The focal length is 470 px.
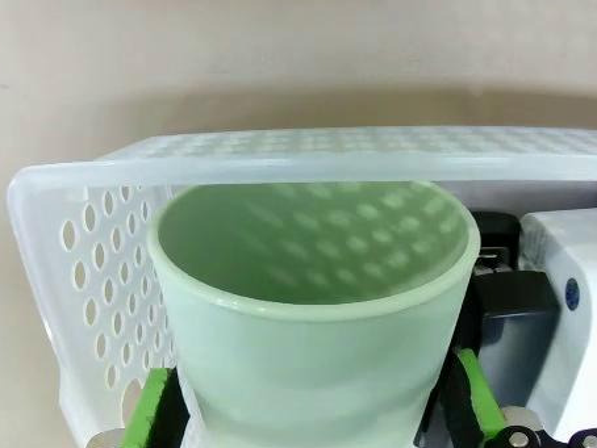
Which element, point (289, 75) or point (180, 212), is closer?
point (180, 212)

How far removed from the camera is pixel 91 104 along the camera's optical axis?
0.540 ft

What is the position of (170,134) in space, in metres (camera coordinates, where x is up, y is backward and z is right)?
(0.033, -0.169, -0.047)

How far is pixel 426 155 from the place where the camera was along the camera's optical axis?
0.321ft

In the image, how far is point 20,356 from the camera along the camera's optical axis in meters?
0.214

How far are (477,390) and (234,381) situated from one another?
6.3 centimetres

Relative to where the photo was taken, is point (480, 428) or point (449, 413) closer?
point (480, 428)

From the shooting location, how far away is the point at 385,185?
0.393 ft

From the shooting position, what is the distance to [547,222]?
0.489 ft

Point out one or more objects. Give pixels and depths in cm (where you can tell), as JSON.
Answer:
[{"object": "basket wall", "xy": [378, 149]}, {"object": "stapler", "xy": [504, 300], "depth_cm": 13.4}, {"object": "cup", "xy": [310, 300]}]

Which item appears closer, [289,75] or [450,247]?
[450,247]

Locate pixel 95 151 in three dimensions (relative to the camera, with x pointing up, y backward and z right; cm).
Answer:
(2.9, -17.2, -7.9)

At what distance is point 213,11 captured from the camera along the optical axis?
0.499 feet

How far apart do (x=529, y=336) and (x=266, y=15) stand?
5.38 inches

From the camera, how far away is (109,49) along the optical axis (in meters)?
0.157

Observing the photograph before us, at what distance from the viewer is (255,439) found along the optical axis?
0.372 ft

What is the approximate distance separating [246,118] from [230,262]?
6.2 centimetres
